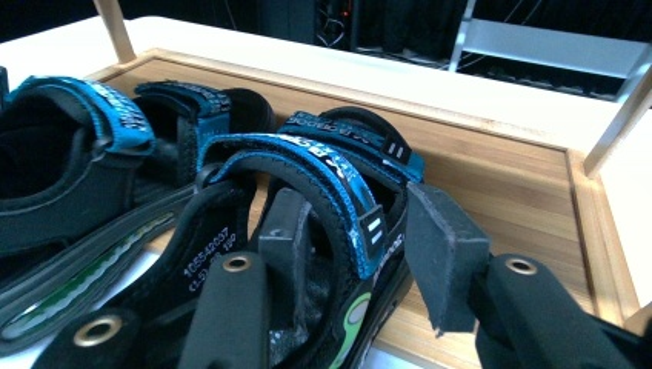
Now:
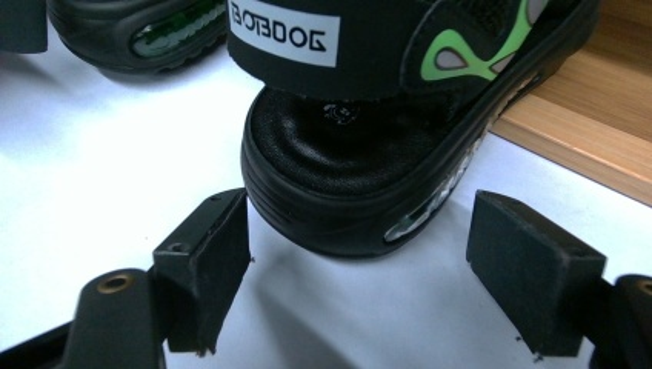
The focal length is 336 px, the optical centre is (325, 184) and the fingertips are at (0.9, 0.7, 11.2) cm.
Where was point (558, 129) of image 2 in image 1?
[410, 339]
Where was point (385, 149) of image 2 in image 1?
out of view
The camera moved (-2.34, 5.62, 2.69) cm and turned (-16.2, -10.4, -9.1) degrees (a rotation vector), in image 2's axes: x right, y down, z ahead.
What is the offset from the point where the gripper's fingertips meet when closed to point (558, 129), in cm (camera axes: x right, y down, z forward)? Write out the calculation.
In image 1: (410, 339)
Lens distortion: small
Without the rotation = (410, 339) rotated by (16.2, 10.4, 9.1) degrees = (450, 255)
Disparity in y = 255 - 129 = 126 px
Pixels from centre = 255 - 184 = 71 px
Depth = (focal length * move down - pixels from centre * move ahead) / disparity = (336 * 5.62 - 71 * 2.69) / 126 = (1888.32 - 190.99) / 126 = 1697.33 / 126 = 13.5 cm
Right of the camera = (x - centre x) * depth / focal length = (558 - 325) * 13.5 / 336 = 9.4 cm
Down from the camera = (y - centre y) * depth / focal length = (129 - 184) * 13.5 / 336 = -2.2 cm
Offset = (right, down, depth) - fingertips = (9.4, -2.2, 13.5) - (0.9, 0.7, 11.2) = (8.5, -2.9, 2.3) cm
If I closed now, would that point be between the fingertips? no
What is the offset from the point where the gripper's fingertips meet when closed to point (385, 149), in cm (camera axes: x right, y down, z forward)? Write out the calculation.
In image 1: out of view, so can't triangulate
Depth by eye: about 8.2 cm
Right of the camera = (x - centre x) * depth / focal length = (385 - 325) * 8.2 / 336 = 1.5 cm
Down from the camera = (y - centre y) * depth / focal length = (149 - 184) * 8.2 / 336 = -0.9 cm
Offset = (right, down, depth) - fingertips = (1.5, -0.9, 8.2) - (0.9, 0.7, 11.2) = (0.6, -1.6, -3.0) cm
If I closed now, would that point be between the fingertips? no
